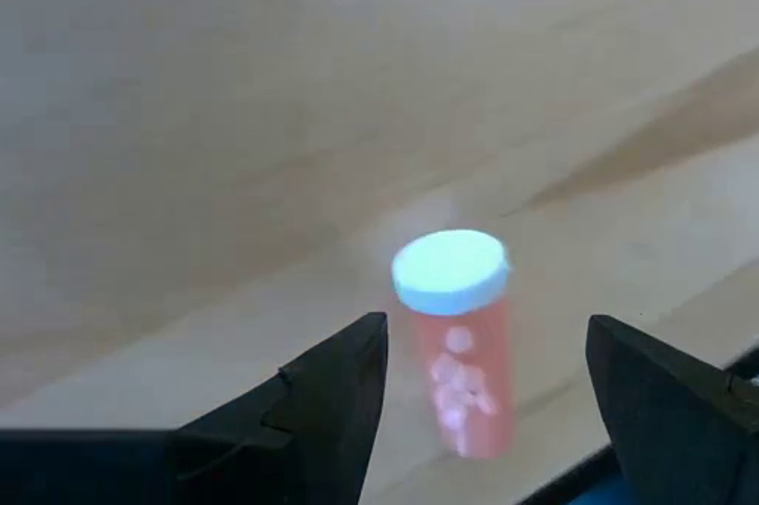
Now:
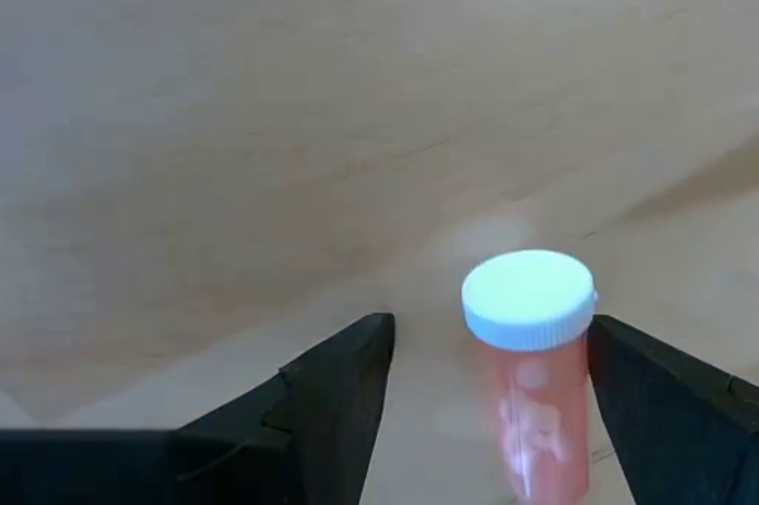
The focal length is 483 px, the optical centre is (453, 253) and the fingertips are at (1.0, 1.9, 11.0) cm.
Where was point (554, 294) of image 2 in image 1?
[475, 267]
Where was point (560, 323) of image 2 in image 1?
[477, 288]
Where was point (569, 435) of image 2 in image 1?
[494, 393]
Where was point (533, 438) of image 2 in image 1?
[464, 397]
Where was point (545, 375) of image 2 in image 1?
[470, 338]
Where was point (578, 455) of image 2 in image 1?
[503, 409]
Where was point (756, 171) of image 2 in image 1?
[645, 158]
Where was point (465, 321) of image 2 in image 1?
[397, 292]
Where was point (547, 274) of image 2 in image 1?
[468, 250]
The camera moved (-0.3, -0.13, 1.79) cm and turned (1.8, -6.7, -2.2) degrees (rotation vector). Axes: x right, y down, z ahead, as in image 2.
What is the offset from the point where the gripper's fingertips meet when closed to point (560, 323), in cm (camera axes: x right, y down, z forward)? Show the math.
Match in image 1: (477, 288)
Lens distortion: small
Without the rotation = (477, 288) rotated by (-1.8, 6.7, 2.2) degrees = (533, 306)
Shift in x = 533 - 560 = -27 px
Pixels from centre = 533 - 453 = 80 px
Depth = (focal length * move right - pixels from centre * move ahead) / shift = (483 * (-0.3) - 80 * 1.79) / (-27) = (-144.9 - 143.2) / (-27) = -288.1 / (-27) = 10.7 cm
Right of the camera = (x - centre x) * depth / focal length = (560 - 453) * 10.7 / 483 = 2.4 cm
Down from the camera = (y - centre y) * depth / focal length = (323 - 253) * 10.7 / 483 = 1.6 cm
Offset = (right, down, depth) - fingertips = (2.4, 1.6, 10.7) - (1.0, 1.9, 11.0) = (1.4, -0.3, -0.3) cm
If I closed now, would that point be between the fingertips? yes
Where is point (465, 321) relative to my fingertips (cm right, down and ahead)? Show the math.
Match in image 1: (397, 292)
Lens distortion: small
Without the rotation = (397, 292) rotated by (-1.8, 6.7, 2.2) degrees = (452, 306)
Shift in y = 306 - 321 = -15 px
Pixels from centre = 306 - 253 = 53 px
Depth = (focal length * move down - pixels from centre * move ahead) / shift = (483 * (-0.13) - 53 * 1.79) / (-15) = (-62.79 - 94.87) / (-15) = -157.66 / (-15) = 10.5 cm
Right of the camera = (x - centre x) * depth / focal length = (465 - 453) * 10.5 / 483 = 0.3 cm
Down from the camera = (y - centre y) * depth / focal length = (321 - 253) * 10.5 / 483 = 1.5 cm
Offset = (right, down, depth) - fingertips = (0.3, 1.5, 10.5) - (1.0, 1.9, 11.0) = (-0.7, -0.4, -0.5) cm
If I closed now, would that point be between the fingertips? yes
